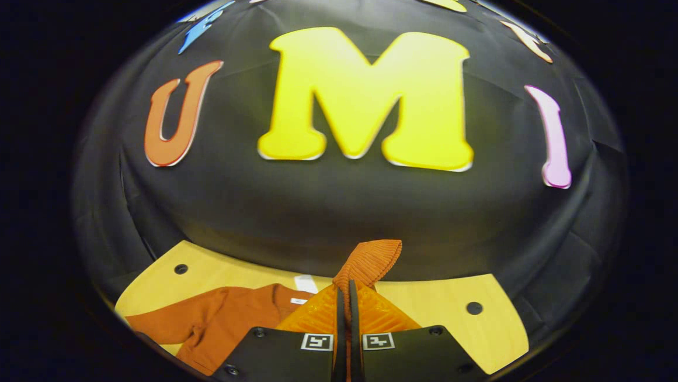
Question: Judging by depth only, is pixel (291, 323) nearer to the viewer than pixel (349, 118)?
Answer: Yes.

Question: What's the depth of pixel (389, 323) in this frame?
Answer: Estimated at 72 millimetres.

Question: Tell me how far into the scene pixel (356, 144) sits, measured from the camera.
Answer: It's 279 millimetres away.

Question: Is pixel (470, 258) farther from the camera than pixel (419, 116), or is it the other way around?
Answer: I'd go with pixel (470, 258).

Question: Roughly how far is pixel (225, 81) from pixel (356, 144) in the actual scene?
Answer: roughly 311 millimetres

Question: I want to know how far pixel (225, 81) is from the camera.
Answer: Somewhere near 261 millimetres.

